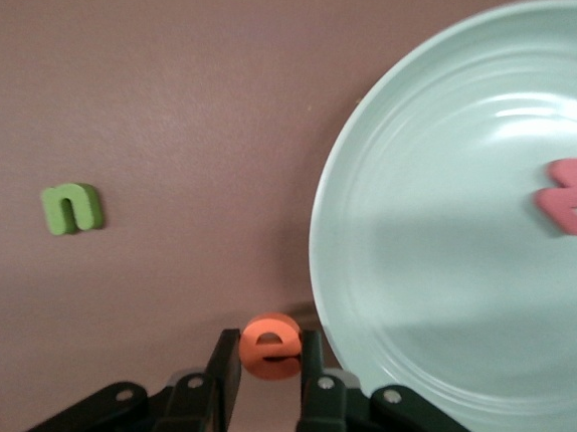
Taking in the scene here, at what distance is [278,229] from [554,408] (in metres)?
0.154

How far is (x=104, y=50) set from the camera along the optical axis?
7.53 inches

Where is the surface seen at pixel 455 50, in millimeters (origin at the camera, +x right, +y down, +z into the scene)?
(69, -69, 158)

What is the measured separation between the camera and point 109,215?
0.198 m

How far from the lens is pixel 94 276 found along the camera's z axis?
20.1 cm

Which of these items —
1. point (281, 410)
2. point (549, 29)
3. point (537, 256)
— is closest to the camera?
point (549, 29)

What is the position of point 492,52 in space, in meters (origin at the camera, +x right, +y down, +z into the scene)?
(0.087, -0.070, 0.162)

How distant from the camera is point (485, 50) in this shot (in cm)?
16.1

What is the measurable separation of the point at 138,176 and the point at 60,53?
0.072 metres

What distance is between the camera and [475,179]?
17.6 cm

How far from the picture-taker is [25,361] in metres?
0.208

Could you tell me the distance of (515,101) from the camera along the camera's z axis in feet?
0.560

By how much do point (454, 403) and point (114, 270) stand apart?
0.179 metres

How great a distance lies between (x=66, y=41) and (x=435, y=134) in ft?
0.603

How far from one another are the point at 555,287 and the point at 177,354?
18.7 cm

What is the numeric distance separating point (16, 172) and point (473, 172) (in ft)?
0.739

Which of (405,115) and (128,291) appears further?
(128,291)

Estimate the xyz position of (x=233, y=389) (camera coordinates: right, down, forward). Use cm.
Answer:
(-2.1, 6.5, 14.6)

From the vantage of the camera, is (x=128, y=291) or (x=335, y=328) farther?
(x=128, y=291)

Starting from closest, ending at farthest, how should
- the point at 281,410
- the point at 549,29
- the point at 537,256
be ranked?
the point at 549,29 < the point at 537,256 < the point at 281,410

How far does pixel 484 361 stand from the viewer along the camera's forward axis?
18.4 cm

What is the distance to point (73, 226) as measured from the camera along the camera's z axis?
7.74 inches
